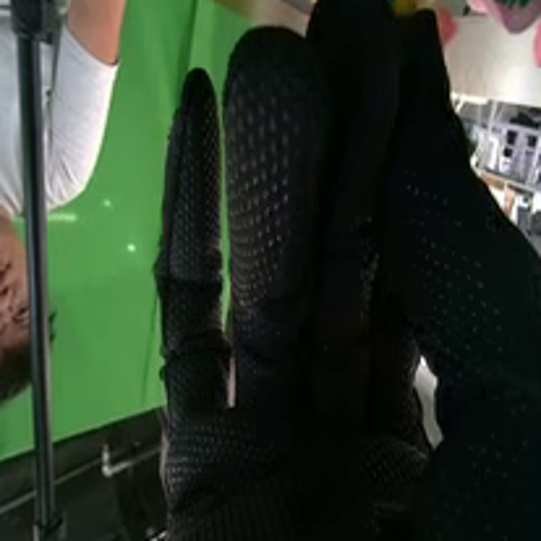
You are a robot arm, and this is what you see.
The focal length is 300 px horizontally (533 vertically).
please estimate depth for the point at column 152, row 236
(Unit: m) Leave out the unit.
1.46
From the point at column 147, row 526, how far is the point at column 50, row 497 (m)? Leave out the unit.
3.10
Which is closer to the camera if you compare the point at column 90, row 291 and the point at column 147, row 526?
point at column 90, row 291
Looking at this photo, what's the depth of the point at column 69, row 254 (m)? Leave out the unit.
1.28
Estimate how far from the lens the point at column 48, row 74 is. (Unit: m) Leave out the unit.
0.61
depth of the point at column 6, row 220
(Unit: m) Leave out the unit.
0.67
